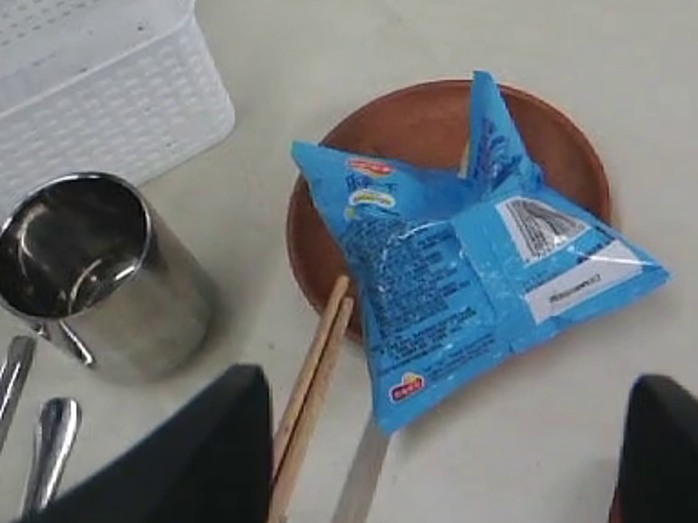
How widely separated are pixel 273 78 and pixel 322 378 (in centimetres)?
21.3

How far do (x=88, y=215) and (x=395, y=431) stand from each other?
15.7 cm

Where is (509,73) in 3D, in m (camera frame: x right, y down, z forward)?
(0.083, -0.098, 0.456)

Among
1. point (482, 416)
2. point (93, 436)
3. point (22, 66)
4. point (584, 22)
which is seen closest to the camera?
point (482, 416)

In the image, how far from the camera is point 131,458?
9.3 centimetres

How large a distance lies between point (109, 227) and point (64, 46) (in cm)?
18.3

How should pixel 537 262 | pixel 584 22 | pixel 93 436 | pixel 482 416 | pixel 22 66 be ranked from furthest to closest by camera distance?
pixel 22 66, pixel 584 22, pixel 93 436, pixel 482 416, pixel 537 262

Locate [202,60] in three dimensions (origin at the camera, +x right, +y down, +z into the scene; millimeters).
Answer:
(-68, -94, 424)

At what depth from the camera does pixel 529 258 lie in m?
0.346

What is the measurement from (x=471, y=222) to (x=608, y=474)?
115 millimetres

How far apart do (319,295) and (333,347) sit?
7.1 centimetres

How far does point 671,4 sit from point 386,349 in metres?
0.250

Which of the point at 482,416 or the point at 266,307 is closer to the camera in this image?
the point at 482,416

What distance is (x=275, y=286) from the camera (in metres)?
0.429

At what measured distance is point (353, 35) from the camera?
1.612 feet

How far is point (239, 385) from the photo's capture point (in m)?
0.110

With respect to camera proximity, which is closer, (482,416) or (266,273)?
(482,416)

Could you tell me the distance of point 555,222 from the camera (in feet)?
1.150

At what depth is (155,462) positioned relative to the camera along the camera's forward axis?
0.300ft

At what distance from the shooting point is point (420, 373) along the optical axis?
355 mm

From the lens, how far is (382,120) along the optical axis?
44.3 centimetres

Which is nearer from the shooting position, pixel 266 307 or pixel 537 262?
pixel 537 262

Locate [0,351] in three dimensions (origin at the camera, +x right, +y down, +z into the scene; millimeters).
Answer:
(-163, 42, 445)
